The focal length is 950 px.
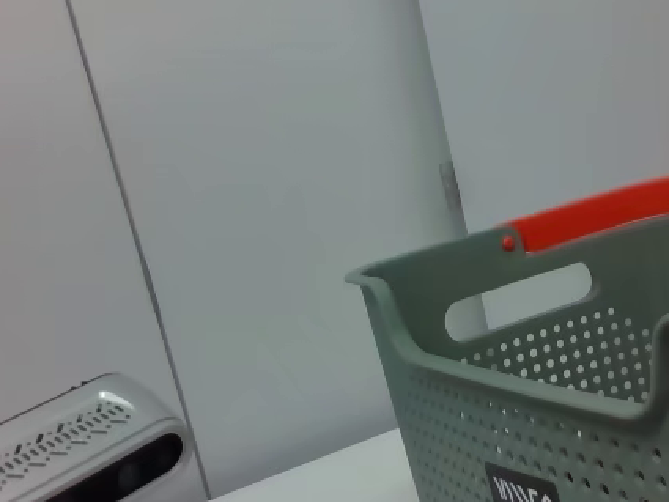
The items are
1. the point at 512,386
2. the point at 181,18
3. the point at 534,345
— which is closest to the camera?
the point at 512,386

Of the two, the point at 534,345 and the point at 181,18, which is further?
the point at 181,18

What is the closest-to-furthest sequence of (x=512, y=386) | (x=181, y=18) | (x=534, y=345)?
(x=512, y=386) → (x=534, y=345) → (x=181, y=18)

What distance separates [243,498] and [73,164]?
0.315m

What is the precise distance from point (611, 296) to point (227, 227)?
14.70 inches

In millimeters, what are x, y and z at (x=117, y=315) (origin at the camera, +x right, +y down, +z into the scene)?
(-189, 57, 839)

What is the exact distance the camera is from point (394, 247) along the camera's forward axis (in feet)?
3.042

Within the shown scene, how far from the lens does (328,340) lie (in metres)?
0.910

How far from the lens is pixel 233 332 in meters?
0.878

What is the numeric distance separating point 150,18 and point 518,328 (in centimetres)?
43.0

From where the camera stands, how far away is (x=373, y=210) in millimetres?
916

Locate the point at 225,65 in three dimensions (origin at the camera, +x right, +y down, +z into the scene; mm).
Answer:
(-95, -164, 855)

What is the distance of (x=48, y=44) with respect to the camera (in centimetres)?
80.1

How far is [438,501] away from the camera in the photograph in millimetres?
505

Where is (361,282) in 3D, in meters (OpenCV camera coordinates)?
(0.014, 0.017, 0.510)

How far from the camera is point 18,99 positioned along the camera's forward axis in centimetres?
79.6

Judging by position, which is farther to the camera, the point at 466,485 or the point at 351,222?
the point at 351,222

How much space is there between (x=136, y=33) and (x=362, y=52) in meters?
0.207

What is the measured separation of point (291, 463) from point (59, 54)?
0.421 m

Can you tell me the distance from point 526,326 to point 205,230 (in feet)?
1.164

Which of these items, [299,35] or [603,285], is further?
[299,35]

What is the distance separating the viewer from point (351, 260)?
0.913m

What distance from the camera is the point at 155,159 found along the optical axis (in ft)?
2.757
